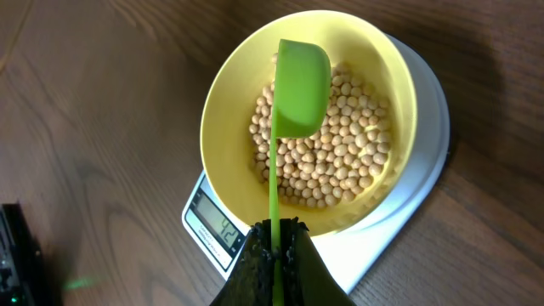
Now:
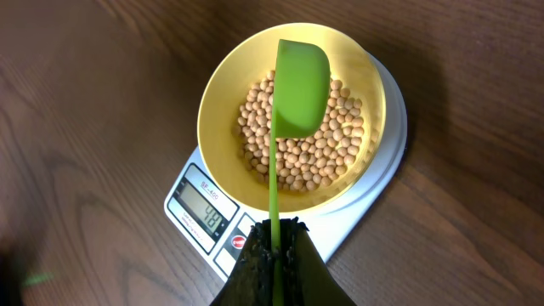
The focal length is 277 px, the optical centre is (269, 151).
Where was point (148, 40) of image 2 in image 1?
[165, 46]
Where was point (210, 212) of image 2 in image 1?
[226, 226]
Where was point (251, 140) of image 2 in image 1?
[262, 148]
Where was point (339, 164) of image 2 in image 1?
[363, 175]
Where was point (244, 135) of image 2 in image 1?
[255, 143]
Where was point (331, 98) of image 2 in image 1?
[352, 96]
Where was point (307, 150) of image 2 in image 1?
[324, 158]
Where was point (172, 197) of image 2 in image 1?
[189, 209]
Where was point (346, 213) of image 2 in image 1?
[376, 231]
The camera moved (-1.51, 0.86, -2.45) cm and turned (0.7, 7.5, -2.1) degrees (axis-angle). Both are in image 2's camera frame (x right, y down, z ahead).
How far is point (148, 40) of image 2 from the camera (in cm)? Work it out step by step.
In image 1: (165, 46)
Lens distortion: small
Without the rotation = (165, 46) rotated by (-0.7, -7.5, 2.1) degrees = (126, 39)
Shift in x = 126 − 148 = -22 px
Pixels from centre = 126 − 269 = -143 px
Depth = (focal length × move right − pixels from centre × move ahead) ÷ shift = (277 × (-1.51) − (-143) × (-2.45)) ÷ (-22) = (-418.27 − 350.35) ÷ (-22) = -768.62 ÷ (-22) = 34.9 cm
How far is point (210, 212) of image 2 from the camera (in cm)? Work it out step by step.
In image 1: (226, 226)
Lens distortion: small
Without the rotation = (226, 226) rotated by (-0.7, -7.5, 2.1) degrees = (185, 230)
Shift in x = 185 − 210 = -25 px
Pixels from centre = 185 − 269 = -84 px
Depth = (focal length × move right − pixels from centre × move ahead) ÷ shift = (277 × (-1.51) − (-84) × (-2.45)) ÷ (-25) = (-418.27 − 205.8) ÷ (-25) = -624.07 ÷ (-25) = 25.0 cm
